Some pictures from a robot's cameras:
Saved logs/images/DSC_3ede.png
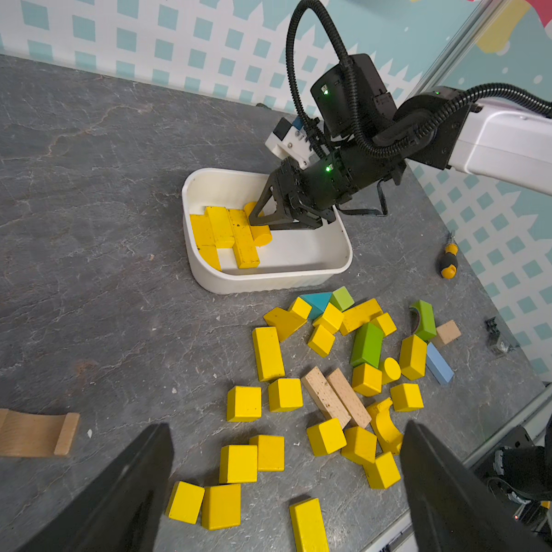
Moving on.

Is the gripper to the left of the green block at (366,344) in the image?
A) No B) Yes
B
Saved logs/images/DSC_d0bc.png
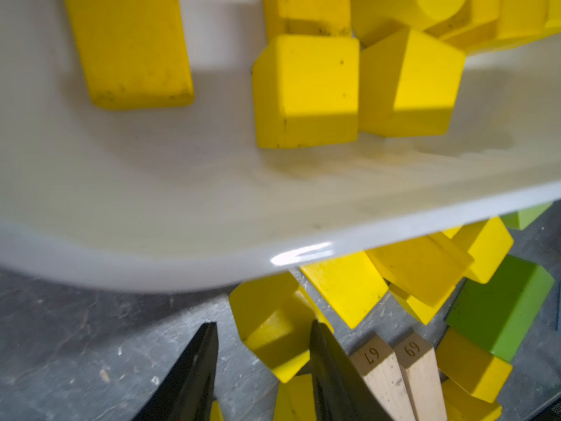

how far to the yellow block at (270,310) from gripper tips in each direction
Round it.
Right by 0 centimeters, up by 2 centimeters, back by 0 centimeters.
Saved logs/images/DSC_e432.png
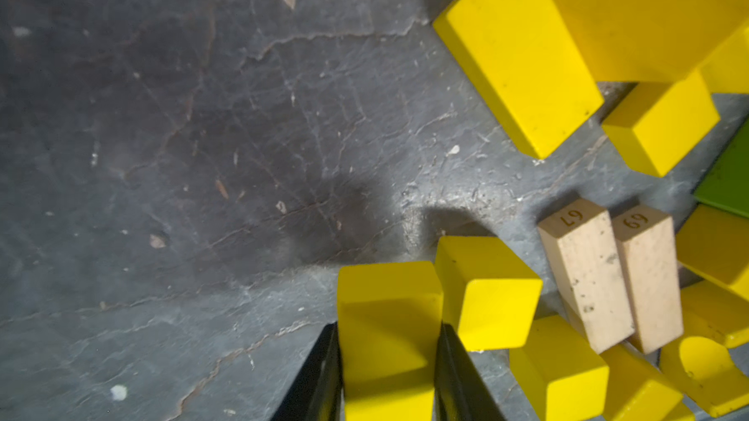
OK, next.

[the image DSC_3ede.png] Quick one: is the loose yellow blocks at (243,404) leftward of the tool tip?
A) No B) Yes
B
